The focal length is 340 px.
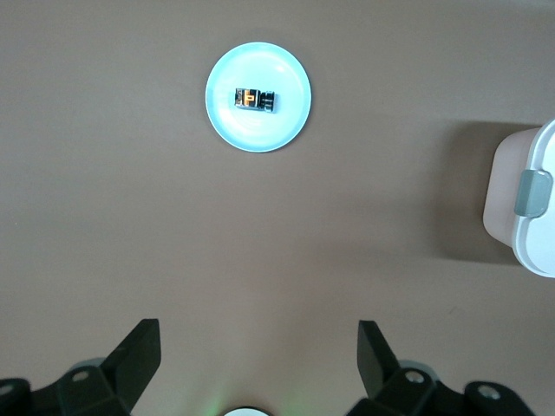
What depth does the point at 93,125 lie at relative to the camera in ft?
2.039

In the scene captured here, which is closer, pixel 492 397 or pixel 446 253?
pixel 492 397

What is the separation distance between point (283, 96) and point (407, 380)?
1.817 feet

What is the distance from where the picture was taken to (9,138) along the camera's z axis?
632 millimetres

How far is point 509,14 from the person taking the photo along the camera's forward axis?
0.562 metres

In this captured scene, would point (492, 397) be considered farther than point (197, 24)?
No

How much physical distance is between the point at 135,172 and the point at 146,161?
3.1 cm

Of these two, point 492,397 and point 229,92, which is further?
point 229,92

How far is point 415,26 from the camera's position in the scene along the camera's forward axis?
0.571 m

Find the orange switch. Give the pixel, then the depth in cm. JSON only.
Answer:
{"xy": [254, 100], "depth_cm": 57.3}

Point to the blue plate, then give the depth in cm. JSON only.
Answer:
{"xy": [260, 133], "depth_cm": 60.7}

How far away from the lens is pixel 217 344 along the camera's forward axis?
688 millimetres

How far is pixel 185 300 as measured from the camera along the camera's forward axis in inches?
26.55

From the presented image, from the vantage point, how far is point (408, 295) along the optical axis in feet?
2.148

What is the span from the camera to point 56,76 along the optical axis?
1.997ft

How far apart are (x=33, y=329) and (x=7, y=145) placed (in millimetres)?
381

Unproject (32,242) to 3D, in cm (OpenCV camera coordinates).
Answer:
(-49.5, 6.1, 66.6)

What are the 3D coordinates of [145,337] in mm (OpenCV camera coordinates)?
(-54, 51, 134)

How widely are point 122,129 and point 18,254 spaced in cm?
33.9
